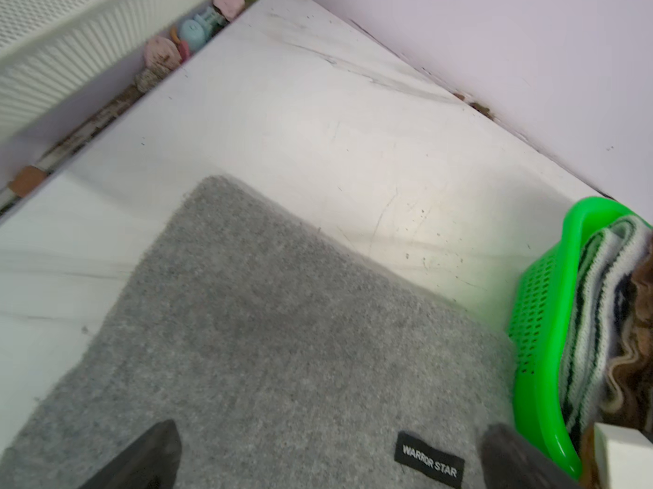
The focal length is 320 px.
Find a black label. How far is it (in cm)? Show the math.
Pixel: (437, 464)
Opposite edges: (396, 445), (462, 475)
Apparent size = sqrt((462 - 396)**2 + (475 - 445)**2) = 72 px
True size ~ 5.3 cm
Depth = focal length * true size / apparent size = 320 * 5.3 / 72 = 23.6 cm
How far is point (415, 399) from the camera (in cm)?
23.6
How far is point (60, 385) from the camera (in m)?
0.192
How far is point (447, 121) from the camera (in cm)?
43.3
